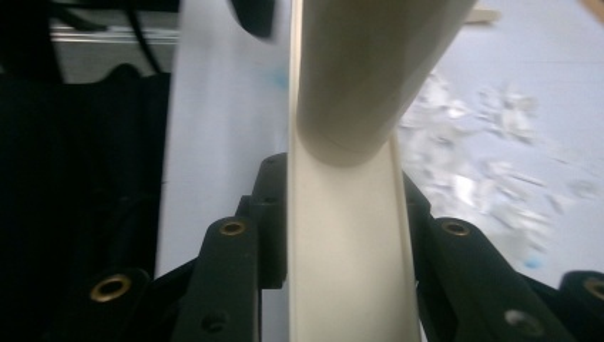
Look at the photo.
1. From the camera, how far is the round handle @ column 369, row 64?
6.2 centimeters.
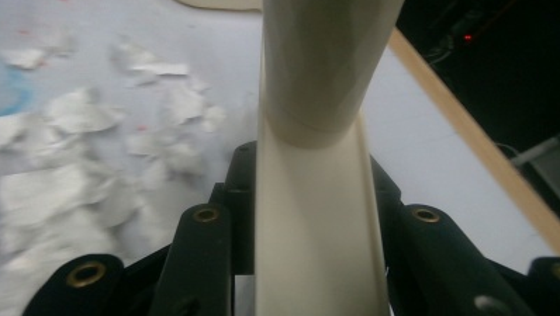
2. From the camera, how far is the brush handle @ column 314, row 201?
7.8 centimeters.
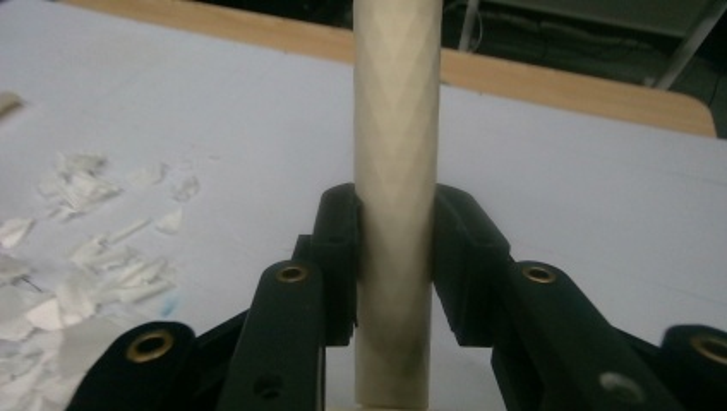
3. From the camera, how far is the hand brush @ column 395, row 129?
8.7 centimeters.
